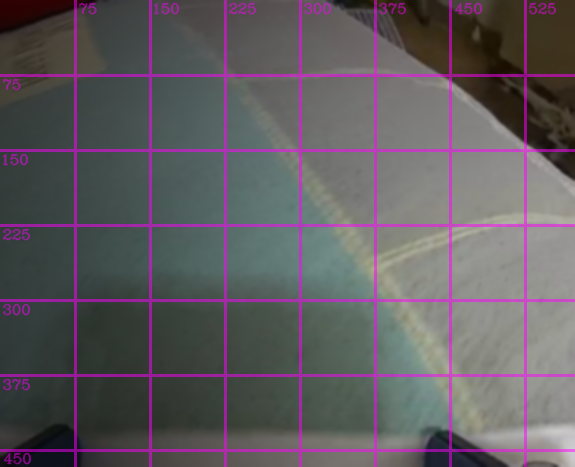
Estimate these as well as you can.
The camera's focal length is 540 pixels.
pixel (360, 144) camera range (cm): 24.6
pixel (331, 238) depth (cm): 19.7
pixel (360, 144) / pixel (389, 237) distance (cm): 6.4
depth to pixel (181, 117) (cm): 26.0
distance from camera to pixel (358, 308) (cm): 17.3
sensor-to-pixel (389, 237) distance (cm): 19.8
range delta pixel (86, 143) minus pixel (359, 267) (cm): 5.9
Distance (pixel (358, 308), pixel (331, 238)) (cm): 3.4
